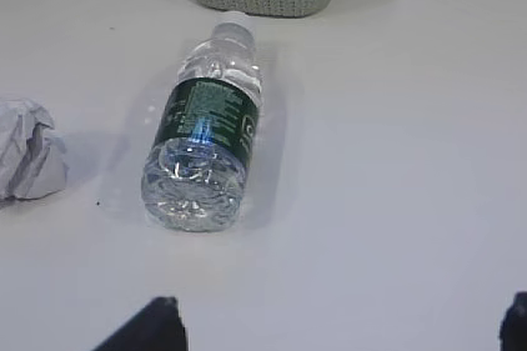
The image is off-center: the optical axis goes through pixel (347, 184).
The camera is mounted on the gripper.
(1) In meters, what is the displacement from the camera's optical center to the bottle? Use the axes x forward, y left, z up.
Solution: [0.355, 0.086, 0.013]
